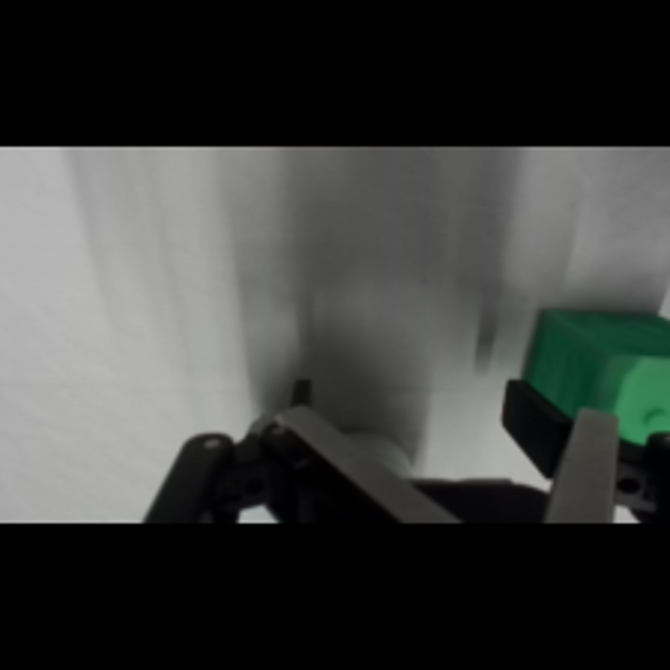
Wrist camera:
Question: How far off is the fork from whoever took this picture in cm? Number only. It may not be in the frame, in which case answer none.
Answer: none

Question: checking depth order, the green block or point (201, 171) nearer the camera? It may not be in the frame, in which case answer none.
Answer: green block

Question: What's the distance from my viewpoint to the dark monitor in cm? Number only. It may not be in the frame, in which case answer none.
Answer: none

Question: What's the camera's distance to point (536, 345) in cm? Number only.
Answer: 17.8

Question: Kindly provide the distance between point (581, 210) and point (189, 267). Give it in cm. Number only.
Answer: 18.2

